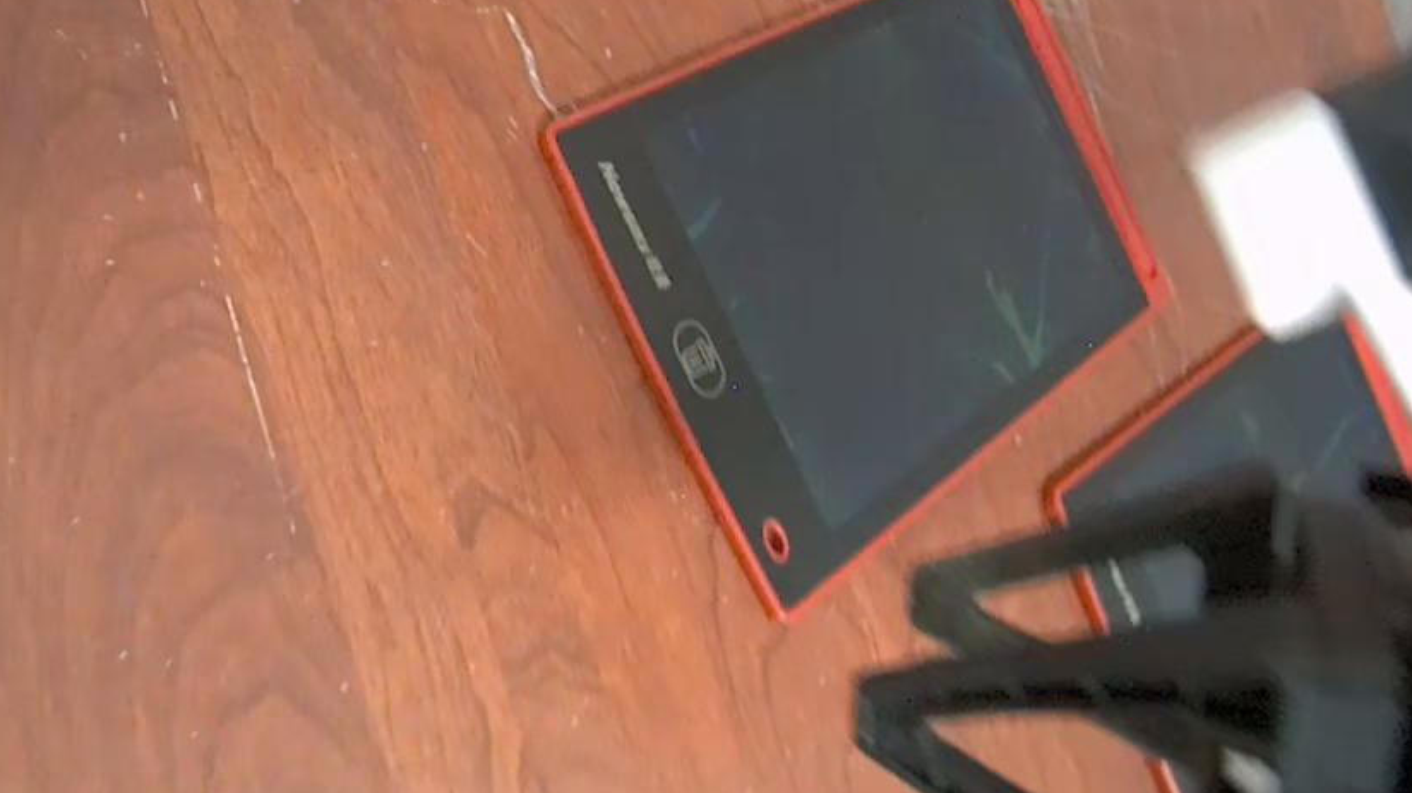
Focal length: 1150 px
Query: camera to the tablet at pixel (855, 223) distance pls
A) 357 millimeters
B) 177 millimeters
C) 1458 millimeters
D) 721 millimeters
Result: A
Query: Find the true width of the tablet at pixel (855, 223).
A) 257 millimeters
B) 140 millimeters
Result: B
